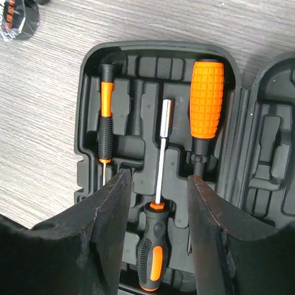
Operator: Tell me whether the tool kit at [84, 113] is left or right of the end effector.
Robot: left
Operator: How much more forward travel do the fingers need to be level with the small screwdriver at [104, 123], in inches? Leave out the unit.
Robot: 4
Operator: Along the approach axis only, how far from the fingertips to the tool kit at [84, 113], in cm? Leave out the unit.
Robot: 10
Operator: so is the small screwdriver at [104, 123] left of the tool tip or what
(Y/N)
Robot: Y.
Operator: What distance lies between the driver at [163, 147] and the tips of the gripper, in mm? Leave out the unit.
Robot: 95
